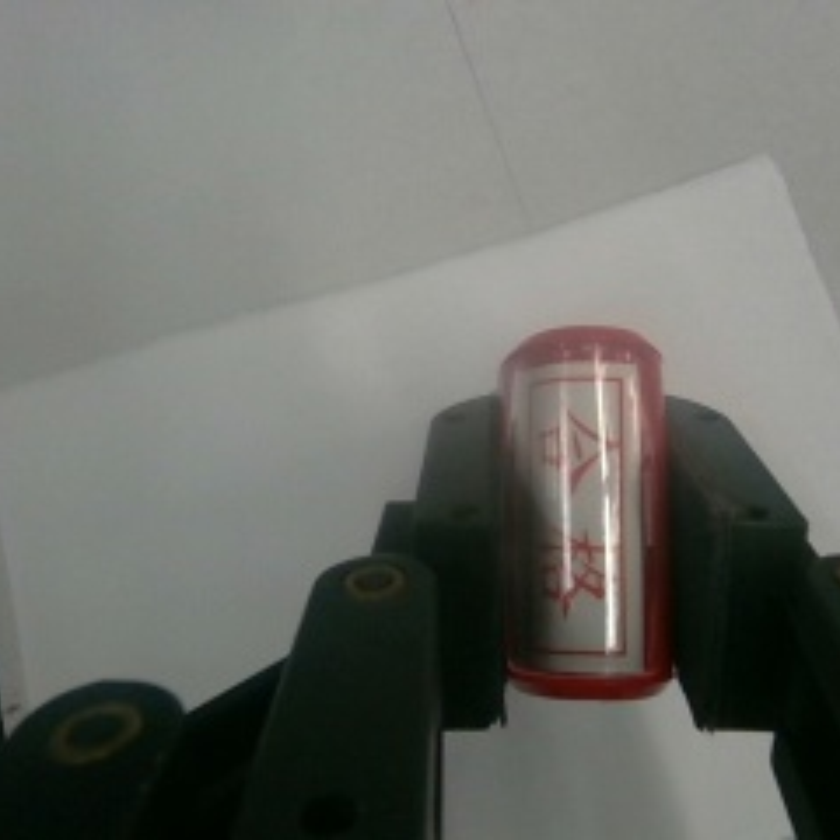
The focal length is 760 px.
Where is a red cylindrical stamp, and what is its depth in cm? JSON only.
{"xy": [582, 516], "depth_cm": 8.7}
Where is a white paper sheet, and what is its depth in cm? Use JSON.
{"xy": [292, 435], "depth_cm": 13.1}
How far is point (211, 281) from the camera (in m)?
0.138
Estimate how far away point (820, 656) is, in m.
0.066
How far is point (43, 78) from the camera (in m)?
0.147
